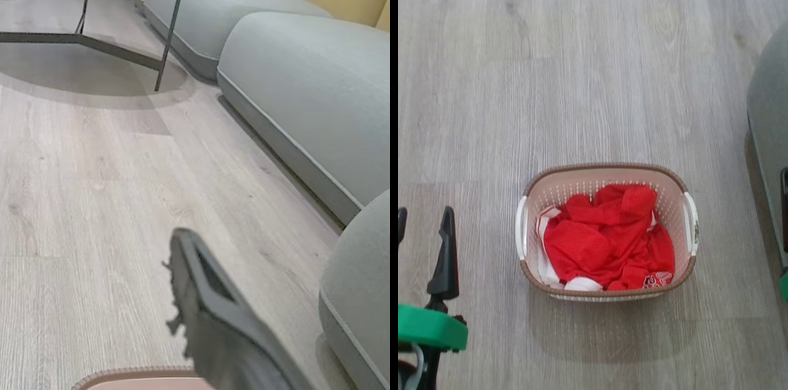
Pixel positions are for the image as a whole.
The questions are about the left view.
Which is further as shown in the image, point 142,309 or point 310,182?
point 310,182

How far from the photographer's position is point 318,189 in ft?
4.011

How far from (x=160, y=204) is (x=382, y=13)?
1430 mm

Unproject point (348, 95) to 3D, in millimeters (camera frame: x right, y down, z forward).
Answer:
(355, -237, 1167)

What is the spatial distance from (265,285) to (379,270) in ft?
0.965

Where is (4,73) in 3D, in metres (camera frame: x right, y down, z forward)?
(-0.709, -0.461, 1.579)

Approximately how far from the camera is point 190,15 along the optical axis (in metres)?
2.066

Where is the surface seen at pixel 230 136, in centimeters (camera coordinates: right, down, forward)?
(11.3, -19.7, 156.7)

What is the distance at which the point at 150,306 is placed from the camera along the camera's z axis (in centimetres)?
80.5

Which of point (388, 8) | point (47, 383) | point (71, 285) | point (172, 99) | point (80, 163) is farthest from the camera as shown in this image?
point (388, 8)

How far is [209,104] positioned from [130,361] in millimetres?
1254

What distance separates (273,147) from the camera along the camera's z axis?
4.761 ft

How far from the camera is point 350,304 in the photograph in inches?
28.26

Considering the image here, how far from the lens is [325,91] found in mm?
1243

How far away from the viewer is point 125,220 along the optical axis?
39.64 inches

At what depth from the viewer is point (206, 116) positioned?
5.479 feet

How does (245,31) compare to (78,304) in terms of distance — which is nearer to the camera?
(78,304)

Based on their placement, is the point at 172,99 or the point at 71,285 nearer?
the point at 71,285

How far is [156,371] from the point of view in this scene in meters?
0.522

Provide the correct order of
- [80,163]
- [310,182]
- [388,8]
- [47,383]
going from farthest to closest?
[388,8]
[310,182]
[80,163]
[47,383]

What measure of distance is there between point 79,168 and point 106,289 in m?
0.436

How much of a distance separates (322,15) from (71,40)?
1.044 m

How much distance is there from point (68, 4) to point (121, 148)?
205.4 cm
